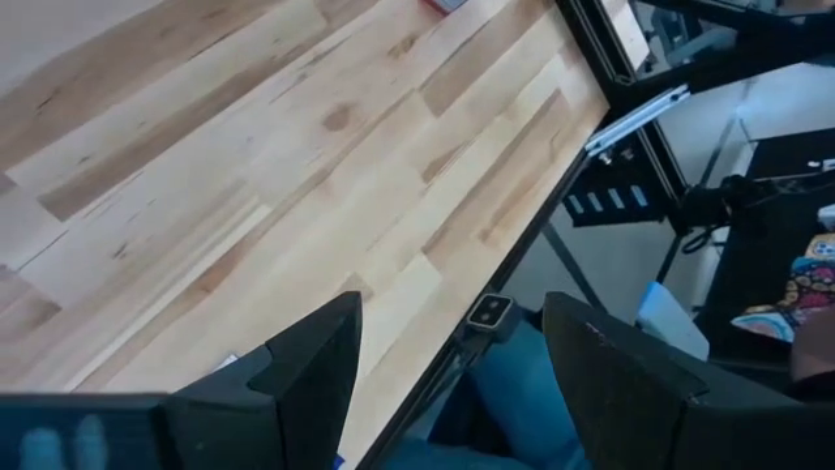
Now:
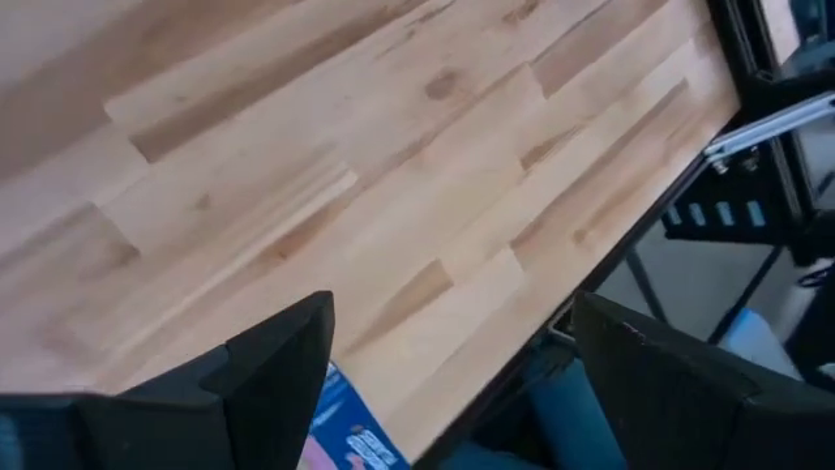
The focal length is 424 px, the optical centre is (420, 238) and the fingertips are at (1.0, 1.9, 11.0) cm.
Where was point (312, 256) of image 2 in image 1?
[235, 286]
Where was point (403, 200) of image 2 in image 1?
[316, 224]
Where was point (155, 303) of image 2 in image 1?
[82, 353]
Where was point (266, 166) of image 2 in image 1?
[180, 209]
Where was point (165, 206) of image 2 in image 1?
[82, 260]
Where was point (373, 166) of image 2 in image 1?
[284, 196]
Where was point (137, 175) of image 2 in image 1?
[51, 234]
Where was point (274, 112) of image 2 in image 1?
[182, 160]
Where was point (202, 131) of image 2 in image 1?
[112, 185]
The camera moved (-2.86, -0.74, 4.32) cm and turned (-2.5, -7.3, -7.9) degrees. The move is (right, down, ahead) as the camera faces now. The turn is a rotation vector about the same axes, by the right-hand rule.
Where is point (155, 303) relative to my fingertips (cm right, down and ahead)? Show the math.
In image 1: (82, 353)
Lens distortion: small
Without the rotation = (82, 353) rotated by (2.5, 7.3, 7.9) degrees = (155, 285)
Disparity in y = 285 − 303 = -18 px
Pixels from centre = 285 − 238 = 47 px
Depth = (focal length × move down − pixels from centre × move ahead) ÷ disparity = (424 × (-0.74) − 47 × 4.32) ÷ (-18) = (-313.76 − 203.04) ÷ (-18) = -516.8 ÷ (-18) = 28.7 cm
Right of the camera ≈ -18.1 cm
Down from the camera ≈ 4.4 cm
Offset = (right, down, depth) − fingertips = (-18.1, 4.4, 28.7) − (1.0, 1.9, 11.0) = (-19.1, 2.5, 17.7) cm
Between the fingers? no
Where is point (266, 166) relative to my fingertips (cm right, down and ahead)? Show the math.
In image 1: (180, 209)
Lens distortion: small, but the point shifts too little to triangulate reliably
Depth ≈ 30.8 cm
Right of the camera = (x − centre x) × depth ÷ focal length = (266 − 420) × 30.8 ÷ 424 = -11.2 cm
Down from the camera = (y − centre y) × depth ÷ focal length = (166 − 238) × 30.8 ÷ 424 = -5.2 cm
Offset = (right, down, depth) − fingertips = (-11.2, -5.2, 30.8) − (1.0, 1.9, 11.0) = (-12.2, -7.1, 19.8) cm
Between the fingers? no
